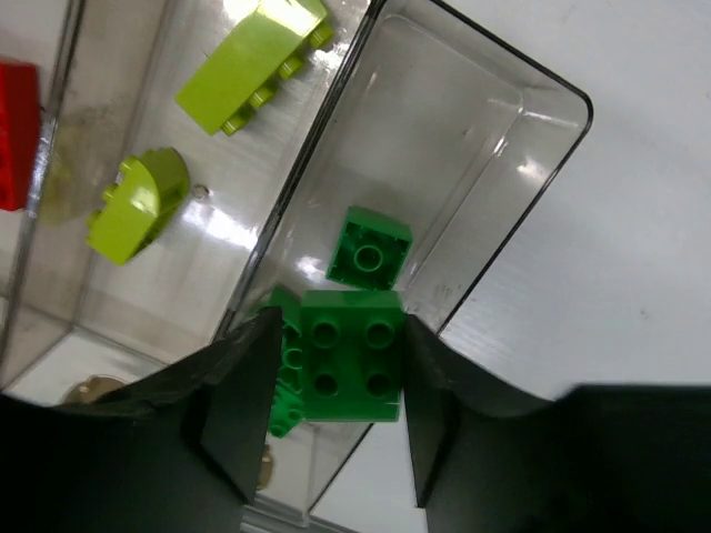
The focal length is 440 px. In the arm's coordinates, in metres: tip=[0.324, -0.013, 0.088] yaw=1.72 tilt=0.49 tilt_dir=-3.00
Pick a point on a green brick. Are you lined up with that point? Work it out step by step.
Green brick: at (373, 241)
Going straight down, the gripper lands at: (337, 319)
Offset right in the picture: about 0.015 m
Offset up in the picture: about 0.010 m
Picture right, in the arm's axes = (cos(yaw), sin(yaw)) = (cos(1.72), sin(1.72)) = (-0.149, 0.989)
Picture up, in the arm's axes = (-sin(yaw), cos(yaw)) = (-0.989, -0.149)
Move = offset right * picture right + offset up * picture up = 0.015 * (-0.149, 0.989) + 0.010 * (-0.989, -0.149) = (-0.012, 0.013) m
New position = tip + move = (0.324, -0.013) + (-0.012, 0.013) = (0.312, 0.000) m
Length of the move = sqrt((-0.012)^2 + 0.013^2) = 0.018 m
Lined up (within 0.02 m)? 0.018 < 0.02, so yes
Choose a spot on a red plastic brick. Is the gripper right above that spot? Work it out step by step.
Red plastic brick: at (18, 77)
Going straight down, the gripper lands at: (337, 319)
Offset right in the picture: about -0.134 m
Offset up in the picture: about 0.078 m
Picture right, in the arm's axes = (cos(yaw), sin(yaw)) = (cos(1.72), sin(1.72)) = (-0.149, 0.989)
Picture up, in the arm's axes = (-sin(yaw), cos(yaw)) = (-0.989, -0.149)
Move = offset right * picture right + offset up * picture up = -0.134 * (-0.149, 0.989) + 0.078 * (-0.989, -0.149) = (-0.057, -0.144) m
New position = tip + move = (0.324, -0.013) + (-0.057, -0.144) = (0.267, -0.157) m
Length of the move = sqrt((-0.057)^2 + (-0.144)^2) = 0.155 m
Lined up (within 0.02 m)? 0.155 >= 0.02, so no
